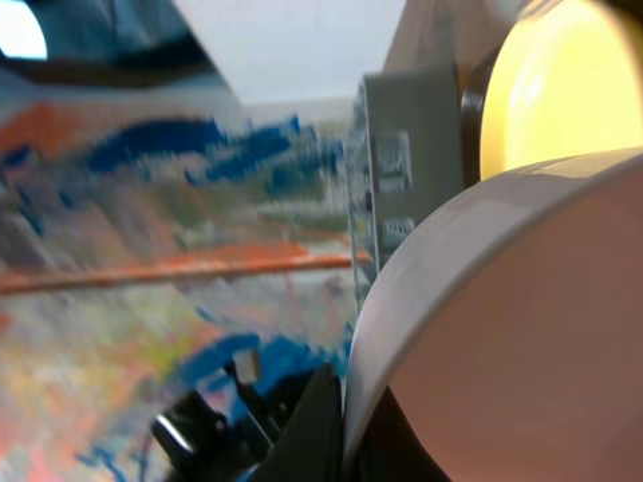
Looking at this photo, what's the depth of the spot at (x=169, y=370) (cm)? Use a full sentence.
In camera coordinates, the spot at (x=169, y=370) has a depth of 115.6 cm.
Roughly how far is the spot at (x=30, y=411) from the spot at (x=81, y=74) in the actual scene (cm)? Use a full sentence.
In the real scene, the spot at (x=30, y=411) and the spot at (x=81, y=74) are separated by 89.6 cm, point to point.
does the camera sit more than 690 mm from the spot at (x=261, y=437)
No
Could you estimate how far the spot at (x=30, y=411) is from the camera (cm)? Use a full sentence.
The depth of the spot at (x=30, y=411) is 116.6 cm.
